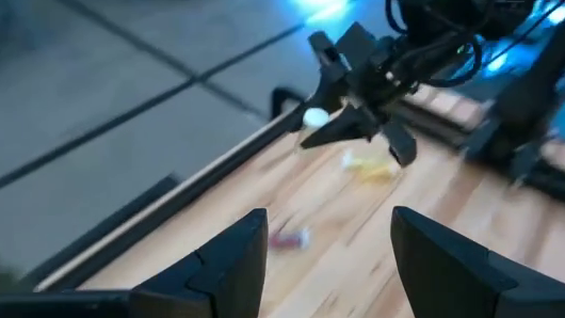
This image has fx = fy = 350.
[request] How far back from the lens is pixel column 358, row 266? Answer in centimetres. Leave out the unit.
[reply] 51.2
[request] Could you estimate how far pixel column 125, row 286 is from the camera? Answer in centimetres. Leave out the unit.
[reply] 49.1
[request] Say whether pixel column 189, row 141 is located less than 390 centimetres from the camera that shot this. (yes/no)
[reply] yes
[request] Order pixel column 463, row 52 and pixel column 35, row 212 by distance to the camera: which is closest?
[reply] pixel column 463, row 52
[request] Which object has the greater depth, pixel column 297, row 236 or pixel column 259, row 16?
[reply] pixel column 259, row 16
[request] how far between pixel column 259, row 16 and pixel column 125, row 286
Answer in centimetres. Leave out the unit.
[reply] 287.9
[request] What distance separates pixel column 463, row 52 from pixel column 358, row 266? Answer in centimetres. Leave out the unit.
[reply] 32.5
